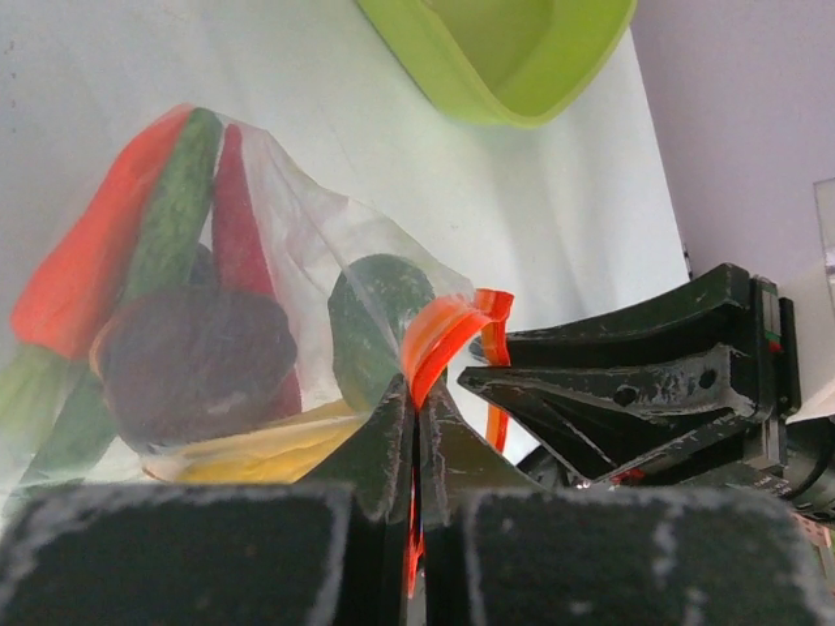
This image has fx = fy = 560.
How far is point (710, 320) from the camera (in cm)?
21.8
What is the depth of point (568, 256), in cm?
58.8
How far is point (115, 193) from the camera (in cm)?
33.0
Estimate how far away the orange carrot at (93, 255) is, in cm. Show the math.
Actual size ≈ 16.3 cm
Edge pixels: (42, 344), (179, 107)
Size in pixels = √((179 − 42)² + (344 − 107)²) = 274 px
Depth = focal length × actual size / size in pixels = 560 × 16.3 / 274 = 33.3 cm
